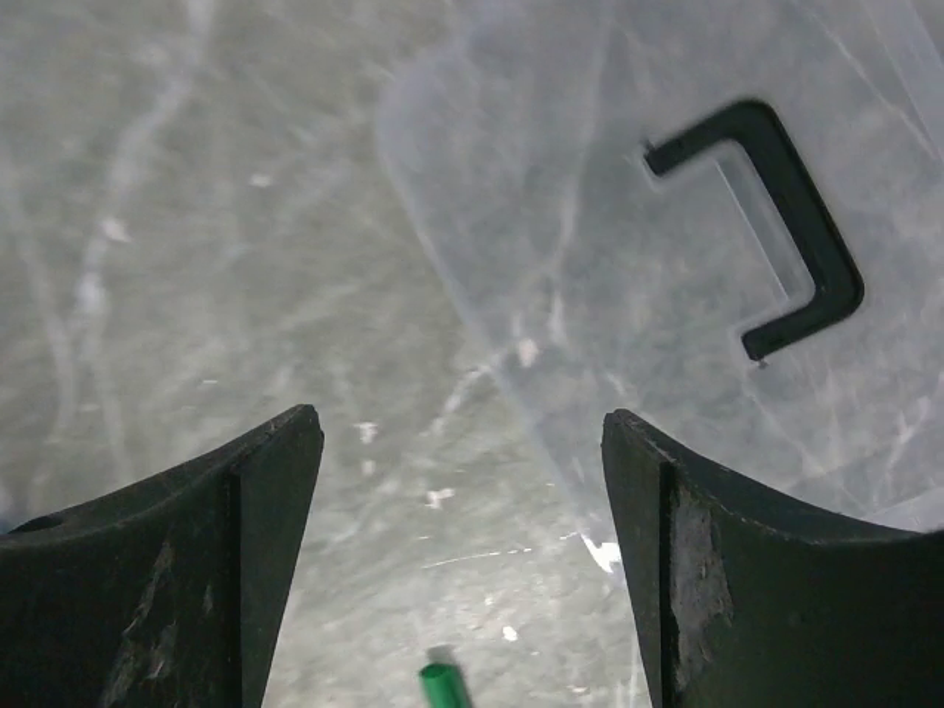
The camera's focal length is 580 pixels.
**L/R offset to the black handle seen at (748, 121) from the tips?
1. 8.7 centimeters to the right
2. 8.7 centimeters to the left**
1.

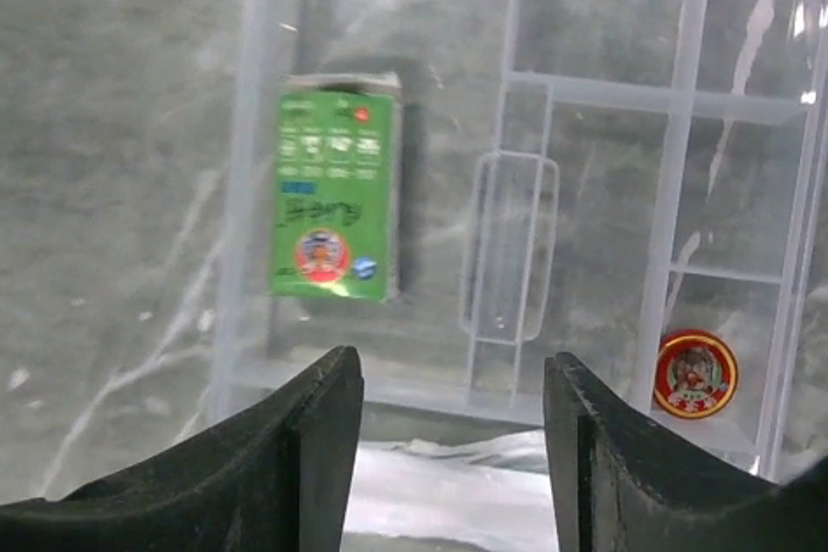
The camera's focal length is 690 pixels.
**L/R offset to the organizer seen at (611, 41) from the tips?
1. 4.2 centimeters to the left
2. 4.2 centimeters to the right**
2.

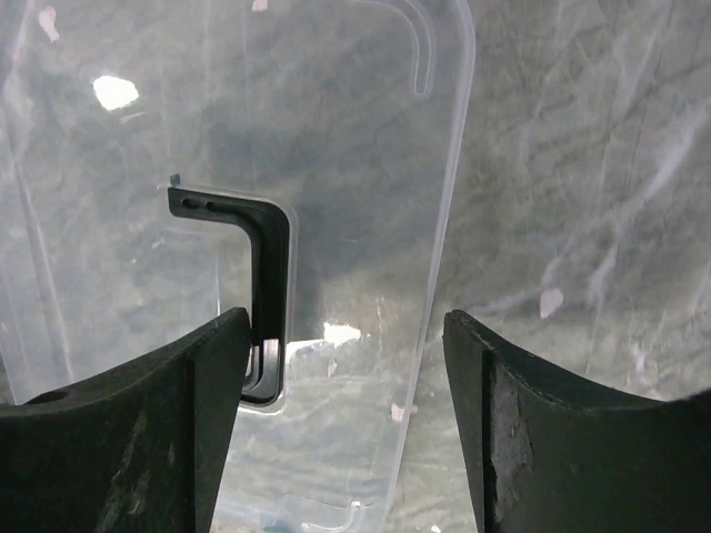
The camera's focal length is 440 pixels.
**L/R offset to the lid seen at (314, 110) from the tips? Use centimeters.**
1.3 centimeters to the left

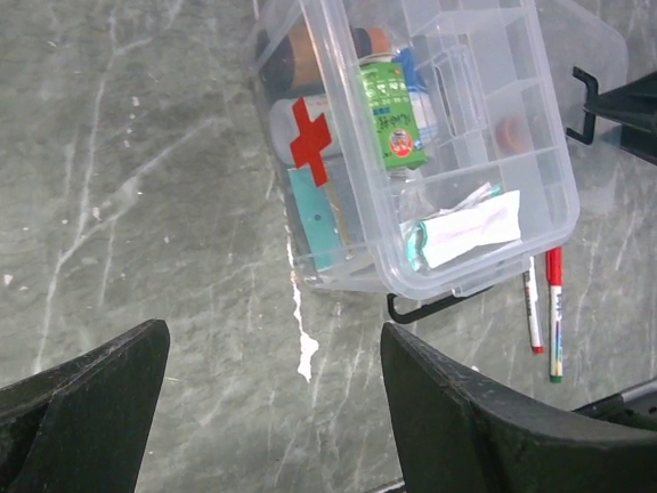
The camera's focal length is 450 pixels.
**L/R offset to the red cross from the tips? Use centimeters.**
1.3 centimeters to the right

